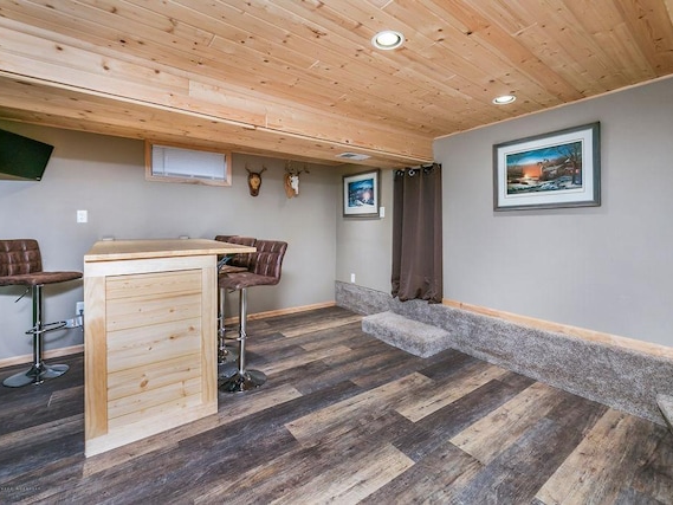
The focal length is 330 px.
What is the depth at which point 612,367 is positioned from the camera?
2.27m

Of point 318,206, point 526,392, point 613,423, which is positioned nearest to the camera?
point 613,423

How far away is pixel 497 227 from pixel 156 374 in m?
2.97

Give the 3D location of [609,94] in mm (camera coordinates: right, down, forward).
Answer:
(1992, -1153, 2305)

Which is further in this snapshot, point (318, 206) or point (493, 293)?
point (318, 206)

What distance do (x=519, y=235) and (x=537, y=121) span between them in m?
0.99

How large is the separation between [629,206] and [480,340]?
161 centimetres

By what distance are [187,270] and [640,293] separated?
306 cm

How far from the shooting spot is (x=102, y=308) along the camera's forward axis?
1.83m

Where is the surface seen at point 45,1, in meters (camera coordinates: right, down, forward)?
(-1.28, -1.11, 1.50)

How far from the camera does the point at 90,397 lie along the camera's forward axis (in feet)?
6.03

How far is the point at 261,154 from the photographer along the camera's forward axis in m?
4.17

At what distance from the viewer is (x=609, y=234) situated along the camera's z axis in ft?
7.68

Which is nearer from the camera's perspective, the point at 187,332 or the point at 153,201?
the point at 187,332

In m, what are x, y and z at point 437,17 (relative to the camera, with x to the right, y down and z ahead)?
(0.48, -1.11, 1.52)

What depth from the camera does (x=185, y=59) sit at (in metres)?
1.99

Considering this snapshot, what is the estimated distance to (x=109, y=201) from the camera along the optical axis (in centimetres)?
340

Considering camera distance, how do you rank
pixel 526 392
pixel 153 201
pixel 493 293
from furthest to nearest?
pixel 153 201 > pixel 493 293 > pixel 526 392

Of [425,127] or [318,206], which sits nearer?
[425,127]

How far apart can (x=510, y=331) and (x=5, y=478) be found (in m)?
3.43

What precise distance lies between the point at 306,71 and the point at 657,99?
2.34 meters

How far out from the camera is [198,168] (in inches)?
153

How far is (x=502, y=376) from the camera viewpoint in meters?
2.75
